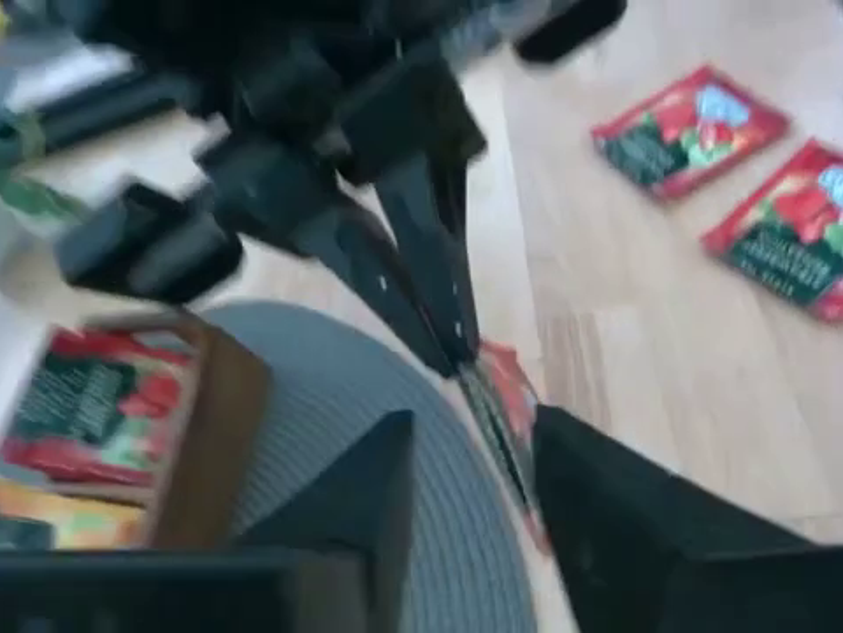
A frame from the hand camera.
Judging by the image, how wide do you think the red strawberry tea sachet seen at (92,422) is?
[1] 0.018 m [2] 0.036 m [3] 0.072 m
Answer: 3
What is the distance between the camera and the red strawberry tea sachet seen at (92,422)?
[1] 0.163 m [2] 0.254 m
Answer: 2
